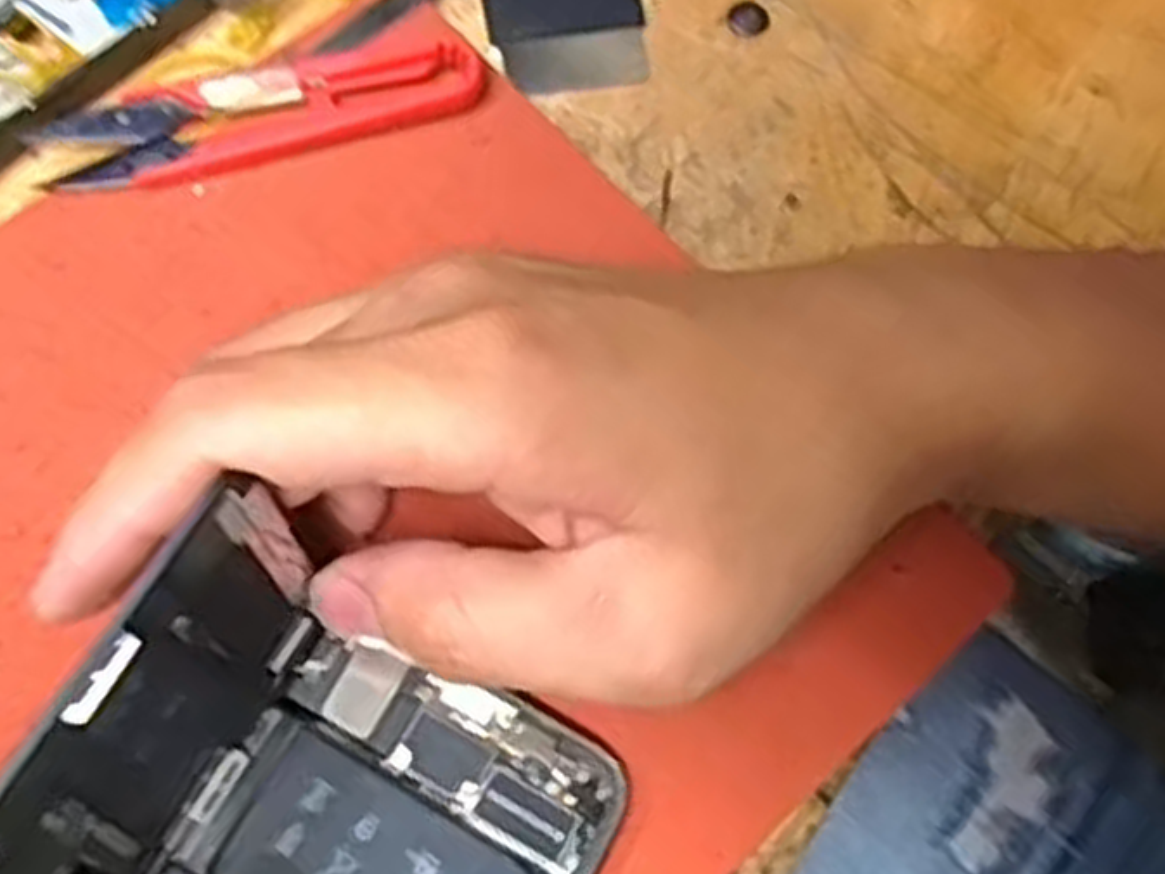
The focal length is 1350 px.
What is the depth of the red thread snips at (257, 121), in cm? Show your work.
Endpoints: (42, 186), (487, 75)
True size ≈ 10.6 cm
Size in the image = sqrt((487 - 42)^2 + (186 - 75)^2) = 459 px
Depth = focal length * true size / size in the image = 1350 * 10.6 / 459 = 31.2 cm
